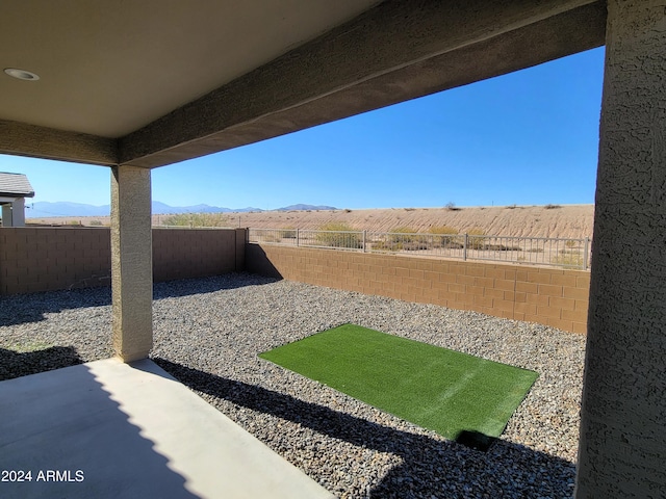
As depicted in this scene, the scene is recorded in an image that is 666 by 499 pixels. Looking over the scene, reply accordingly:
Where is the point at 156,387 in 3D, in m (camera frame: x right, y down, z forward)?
(-1.89, 1.48, 3.69)

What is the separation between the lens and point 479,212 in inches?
955

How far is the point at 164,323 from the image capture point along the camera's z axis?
614 centimetres

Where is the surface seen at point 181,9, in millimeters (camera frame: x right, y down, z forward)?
(-691, -1095, 1573)

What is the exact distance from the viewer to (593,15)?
123 centimetres

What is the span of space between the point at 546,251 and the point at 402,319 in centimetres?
294

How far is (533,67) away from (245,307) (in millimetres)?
6847

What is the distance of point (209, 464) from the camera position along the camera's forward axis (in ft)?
8.31

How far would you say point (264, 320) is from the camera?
21.3 ft

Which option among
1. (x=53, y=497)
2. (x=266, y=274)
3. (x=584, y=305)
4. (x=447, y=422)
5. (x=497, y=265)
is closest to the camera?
(x=53, y=497)

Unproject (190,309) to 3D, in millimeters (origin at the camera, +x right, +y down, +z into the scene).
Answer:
(-2974, 1253, 7215)

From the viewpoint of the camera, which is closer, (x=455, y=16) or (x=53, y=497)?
(x=455, y=16)

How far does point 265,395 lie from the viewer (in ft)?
12.1

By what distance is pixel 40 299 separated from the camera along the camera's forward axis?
7.55 metres

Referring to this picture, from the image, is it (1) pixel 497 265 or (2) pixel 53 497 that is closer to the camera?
(2) pixel 53 497

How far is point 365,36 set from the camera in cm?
163

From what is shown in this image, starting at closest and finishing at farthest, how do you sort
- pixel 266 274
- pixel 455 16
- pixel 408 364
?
1. pixel 455 16
2. pixel 408 364
3. pixel 266 274

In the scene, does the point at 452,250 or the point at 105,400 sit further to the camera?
the point at 452,250

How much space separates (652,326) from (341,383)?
3453mm

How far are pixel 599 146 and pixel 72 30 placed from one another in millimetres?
2375

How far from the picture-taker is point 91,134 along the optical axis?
147 inches

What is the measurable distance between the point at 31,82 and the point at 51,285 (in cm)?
797

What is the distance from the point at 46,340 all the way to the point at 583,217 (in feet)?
82.4
